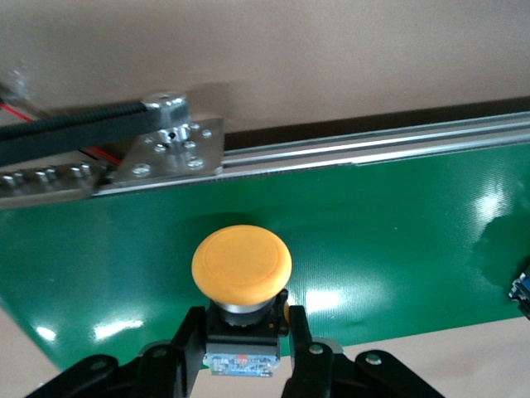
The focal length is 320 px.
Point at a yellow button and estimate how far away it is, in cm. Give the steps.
Pixel: (242, 265)
Endpoints: (192, 265), (291, 265)
Span in the image = 291 - 192 = 99 px
Real span: about 3.8 cm
Distance from the camera = focal length * real span / span in the image = 320 * 3.8 / 99 = 12.3 cm
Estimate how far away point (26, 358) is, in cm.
30.6
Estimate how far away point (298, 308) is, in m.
0.15
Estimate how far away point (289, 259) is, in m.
0.13
